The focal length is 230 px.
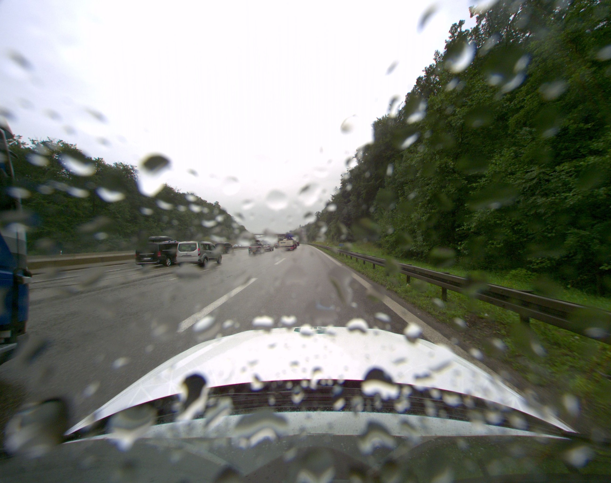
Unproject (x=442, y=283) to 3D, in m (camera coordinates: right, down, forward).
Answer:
(2.83, 0.91, 4.87)

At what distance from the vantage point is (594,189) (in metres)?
6.15

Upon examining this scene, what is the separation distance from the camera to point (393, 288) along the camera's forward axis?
22.2 ft

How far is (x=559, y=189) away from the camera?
24.1 feet

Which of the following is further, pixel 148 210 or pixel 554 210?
pixel 148 210

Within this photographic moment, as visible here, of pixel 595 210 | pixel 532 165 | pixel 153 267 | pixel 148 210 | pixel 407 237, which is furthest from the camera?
pixel 148 210

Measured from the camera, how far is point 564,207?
7.16 m

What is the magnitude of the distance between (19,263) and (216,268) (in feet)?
40.3

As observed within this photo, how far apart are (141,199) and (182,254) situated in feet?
257

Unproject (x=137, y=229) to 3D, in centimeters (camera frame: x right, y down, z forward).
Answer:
(-5394, -331, 7149)

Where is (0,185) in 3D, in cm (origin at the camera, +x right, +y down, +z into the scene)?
(-335, -59, 248)

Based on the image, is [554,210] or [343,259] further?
[343,259]

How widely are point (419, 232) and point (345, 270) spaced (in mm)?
9278

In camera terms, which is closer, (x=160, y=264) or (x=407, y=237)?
(x=160, y=264)

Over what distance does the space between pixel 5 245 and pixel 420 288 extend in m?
7.76

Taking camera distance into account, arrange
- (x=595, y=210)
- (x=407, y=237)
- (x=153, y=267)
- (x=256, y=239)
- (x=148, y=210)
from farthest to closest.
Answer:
(x=148, y=210) → (x=256, y=239) → (x=407, y=237) → (x=153, y=267) → (x=595, y=210)

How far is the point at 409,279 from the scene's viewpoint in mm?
7343

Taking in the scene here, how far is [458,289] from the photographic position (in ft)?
14.2

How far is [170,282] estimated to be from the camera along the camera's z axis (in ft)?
30.7

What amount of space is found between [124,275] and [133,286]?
16.7ft

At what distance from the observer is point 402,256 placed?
2095 cm

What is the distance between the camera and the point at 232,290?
7.40 metres

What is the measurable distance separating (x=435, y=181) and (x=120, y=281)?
16.5 metres
